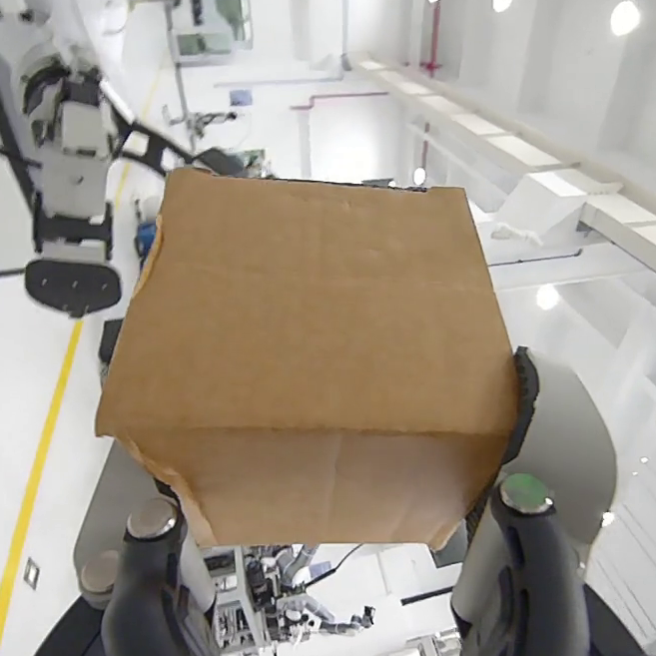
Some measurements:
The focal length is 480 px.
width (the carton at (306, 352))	7.8 cm.
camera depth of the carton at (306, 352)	9.6 cm.
